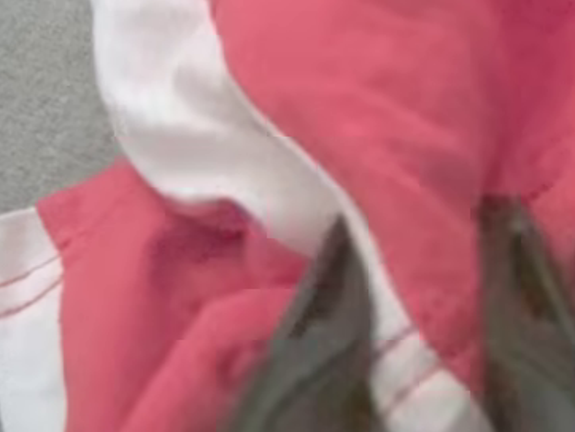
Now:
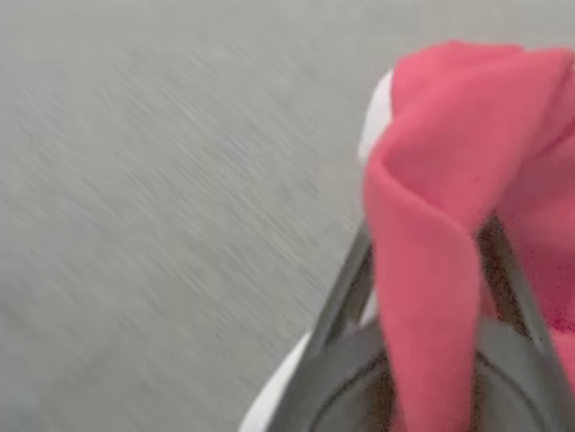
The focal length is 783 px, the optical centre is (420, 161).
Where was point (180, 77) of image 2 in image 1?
out of view
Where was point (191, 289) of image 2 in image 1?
out of view
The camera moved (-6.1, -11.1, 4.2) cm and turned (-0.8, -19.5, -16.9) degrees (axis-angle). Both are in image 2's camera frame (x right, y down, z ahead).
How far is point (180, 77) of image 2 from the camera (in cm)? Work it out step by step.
Match in image 1: out of view, so can't triangulate
Estimated depth ~ 26.9 cm
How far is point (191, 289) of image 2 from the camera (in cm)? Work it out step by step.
Match in image 1: out of view, so can't triangulate
Estimated depth ~ 21.0 cm
